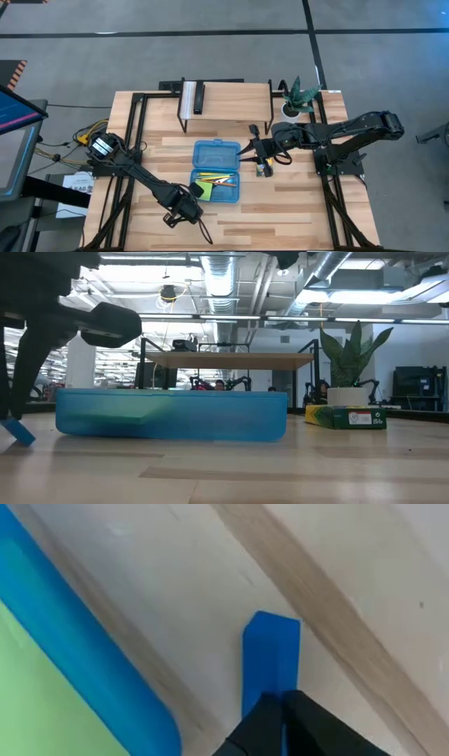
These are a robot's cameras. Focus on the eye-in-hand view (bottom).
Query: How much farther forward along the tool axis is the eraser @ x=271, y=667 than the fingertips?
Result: 0.6 cm
